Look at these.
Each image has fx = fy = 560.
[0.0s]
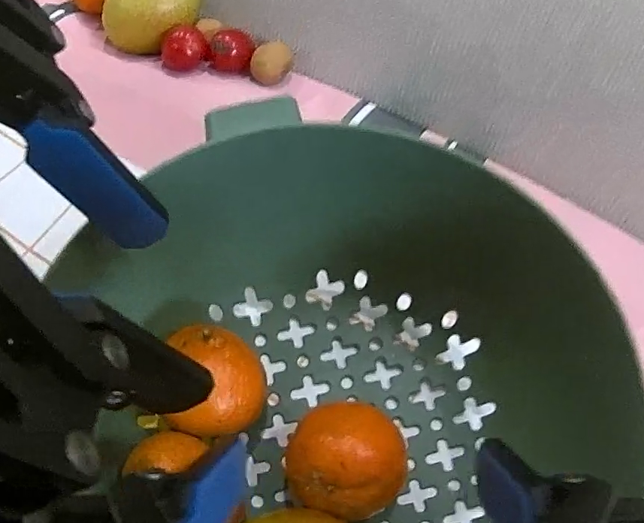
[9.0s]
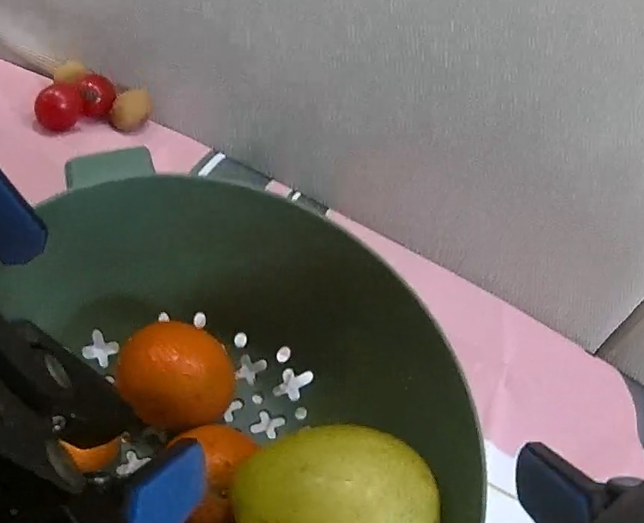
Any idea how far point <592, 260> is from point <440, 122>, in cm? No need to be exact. 12 cm.
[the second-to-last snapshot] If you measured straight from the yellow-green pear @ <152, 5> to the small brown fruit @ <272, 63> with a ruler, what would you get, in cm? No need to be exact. 9 cm.
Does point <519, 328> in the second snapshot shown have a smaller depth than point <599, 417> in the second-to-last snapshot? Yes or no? No.
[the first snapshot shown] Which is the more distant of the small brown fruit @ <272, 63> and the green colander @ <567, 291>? The small brown fruit.
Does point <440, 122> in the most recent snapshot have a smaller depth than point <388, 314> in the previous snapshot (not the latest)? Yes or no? No.
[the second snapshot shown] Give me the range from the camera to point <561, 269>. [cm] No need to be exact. 32 cm.
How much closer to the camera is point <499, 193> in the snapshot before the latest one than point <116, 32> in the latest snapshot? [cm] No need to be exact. 17 cm.
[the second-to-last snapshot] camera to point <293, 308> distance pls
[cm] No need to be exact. 23 cm.
